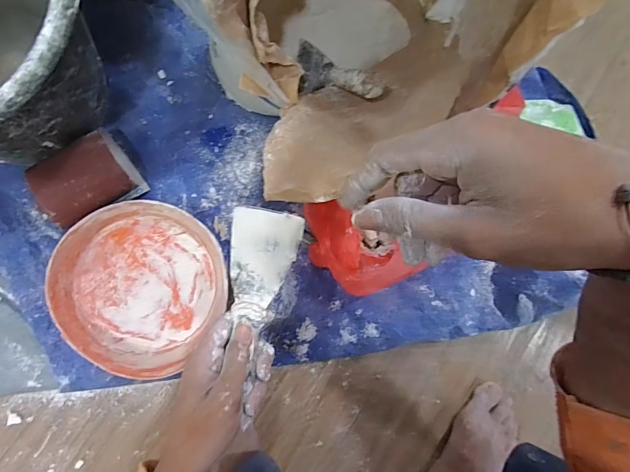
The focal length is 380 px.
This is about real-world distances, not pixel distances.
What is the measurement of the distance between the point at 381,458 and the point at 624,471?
0.353m

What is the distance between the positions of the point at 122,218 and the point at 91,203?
4.8 centimetres

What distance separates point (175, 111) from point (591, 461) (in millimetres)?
531

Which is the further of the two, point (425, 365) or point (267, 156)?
point (425, 365)

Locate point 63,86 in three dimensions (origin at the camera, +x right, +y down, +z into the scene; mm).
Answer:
(-251, -150, 354)

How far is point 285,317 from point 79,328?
262mm

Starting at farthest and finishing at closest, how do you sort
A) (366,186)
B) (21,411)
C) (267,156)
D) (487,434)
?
(487,434), (21,411), (267,156), (366,186)

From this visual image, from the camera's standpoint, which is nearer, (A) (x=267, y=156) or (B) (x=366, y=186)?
(B) (x=366, y=186)

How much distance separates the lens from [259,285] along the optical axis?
33.2 centimetres

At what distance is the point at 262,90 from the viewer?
1.212 feet

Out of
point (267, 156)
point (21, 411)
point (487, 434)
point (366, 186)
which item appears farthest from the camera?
point (487, 434)

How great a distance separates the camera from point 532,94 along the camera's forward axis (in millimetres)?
615

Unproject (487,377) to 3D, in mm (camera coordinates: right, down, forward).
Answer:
(247, 206, 589)

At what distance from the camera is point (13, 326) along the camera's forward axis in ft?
1.456

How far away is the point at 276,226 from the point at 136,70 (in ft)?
1.146

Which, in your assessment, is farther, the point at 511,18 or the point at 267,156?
the point at 267,156

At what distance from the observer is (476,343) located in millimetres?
589

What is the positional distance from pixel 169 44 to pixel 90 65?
0.140m

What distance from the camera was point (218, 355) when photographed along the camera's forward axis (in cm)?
32.2

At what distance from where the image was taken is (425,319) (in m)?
0.541

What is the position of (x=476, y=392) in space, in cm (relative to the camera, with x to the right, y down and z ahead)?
(22.6, 22.3, 57.6)

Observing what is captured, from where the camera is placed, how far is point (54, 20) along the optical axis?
11.18 inches

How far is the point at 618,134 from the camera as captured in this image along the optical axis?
67.9 centimetres
